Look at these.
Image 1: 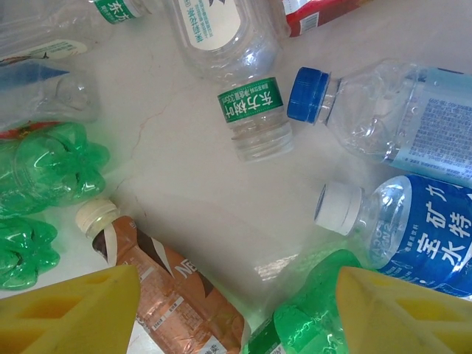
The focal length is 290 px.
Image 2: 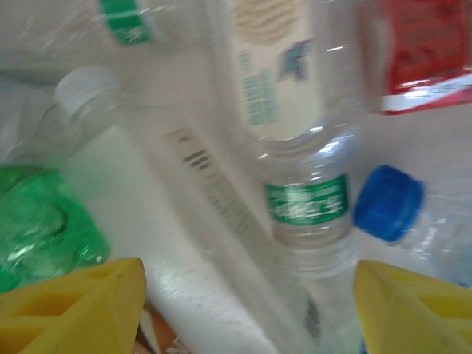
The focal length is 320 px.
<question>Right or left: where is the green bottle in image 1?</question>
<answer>left</answer>
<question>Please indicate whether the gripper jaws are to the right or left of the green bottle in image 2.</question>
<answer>right</answer>
